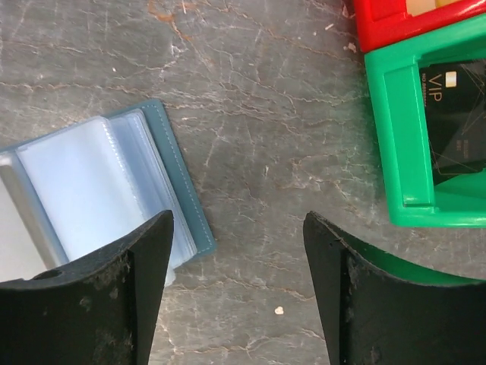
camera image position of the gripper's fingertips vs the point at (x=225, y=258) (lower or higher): higher
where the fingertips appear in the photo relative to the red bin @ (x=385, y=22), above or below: below
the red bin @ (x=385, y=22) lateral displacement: right by 92 millimeters
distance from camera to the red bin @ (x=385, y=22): 181 millimeters
